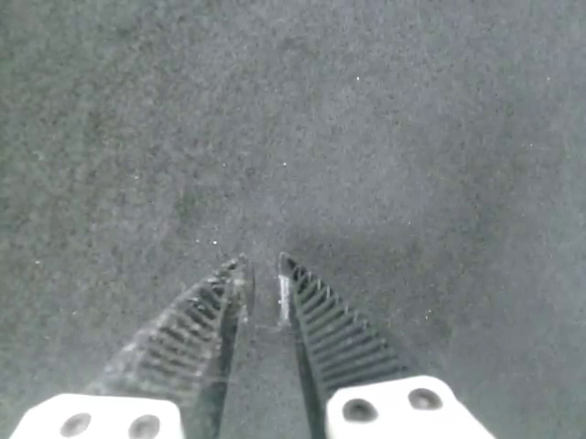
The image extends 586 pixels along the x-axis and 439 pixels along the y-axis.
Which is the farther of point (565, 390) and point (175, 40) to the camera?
point (565, 390)

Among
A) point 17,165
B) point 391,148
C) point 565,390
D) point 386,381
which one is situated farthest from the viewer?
point 565,390

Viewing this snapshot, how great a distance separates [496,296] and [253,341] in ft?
0.342

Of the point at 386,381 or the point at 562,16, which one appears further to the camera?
the point at 562,16

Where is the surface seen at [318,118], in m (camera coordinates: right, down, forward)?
(0.011, -0.035, 0.154)

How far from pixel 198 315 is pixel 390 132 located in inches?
4.02

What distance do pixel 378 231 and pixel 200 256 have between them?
0.226ft

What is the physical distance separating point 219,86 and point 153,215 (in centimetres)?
5.1

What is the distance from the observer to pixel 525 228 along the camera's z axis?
0.176 m

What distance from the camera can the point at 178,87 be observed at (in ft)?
0.471

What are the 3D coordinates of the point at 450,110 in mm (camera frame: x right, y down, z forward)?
(64, -41, 164)

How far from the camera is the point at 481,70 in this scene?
0.542 feet

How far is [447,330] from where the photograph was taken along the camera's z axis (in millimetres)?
174

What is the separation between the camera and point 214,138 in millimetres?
148

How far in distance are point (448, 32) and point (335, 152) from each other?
0.210 feet

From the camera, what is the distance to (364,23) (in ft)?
0.506

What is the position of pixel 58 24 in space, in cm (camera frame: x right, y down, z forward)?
(-7.4, -6.1, 13.5)

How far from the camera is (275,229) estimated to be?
0.155 metres

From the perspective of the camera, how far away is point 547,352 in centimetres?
18.5

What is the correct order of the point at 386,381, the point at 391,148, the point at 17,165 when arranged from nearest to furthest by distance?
the point at 386,381
the point at 17,165
the point at 391,148

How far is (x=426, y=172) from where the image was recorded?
0.541 ft

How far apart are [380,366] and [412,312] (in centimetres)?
8.8
